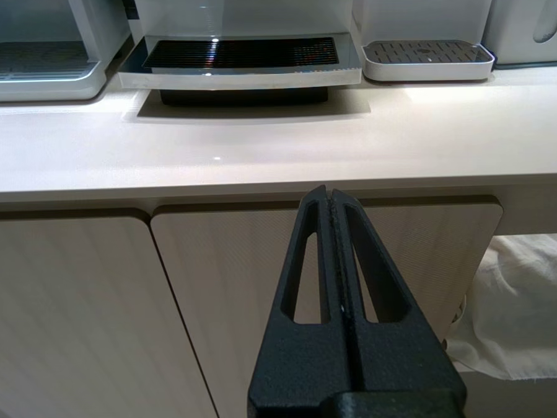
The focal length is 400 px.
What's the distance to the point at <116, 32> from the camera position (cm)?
Roughly 63.0 cm
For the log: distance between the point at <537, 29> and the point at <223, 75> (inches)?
Roughly 18.9 in
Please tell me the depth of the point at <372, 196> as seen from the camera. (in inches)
Roughly 17.8 in
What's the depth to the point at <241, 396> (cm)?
Roughly 77.5 cm
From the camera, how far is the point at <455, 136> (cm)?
Roughly 48.2 cm
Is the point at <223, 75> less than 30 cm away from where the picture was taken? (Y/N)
N
